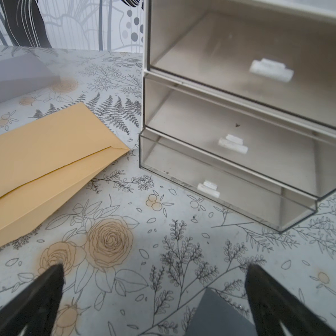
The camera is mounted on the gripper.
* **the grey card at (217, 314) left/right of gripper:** Right.
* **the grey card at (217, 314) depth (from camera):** 5.3 in.
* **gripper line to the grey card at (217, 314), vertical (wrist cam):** Down by 2.3 in.
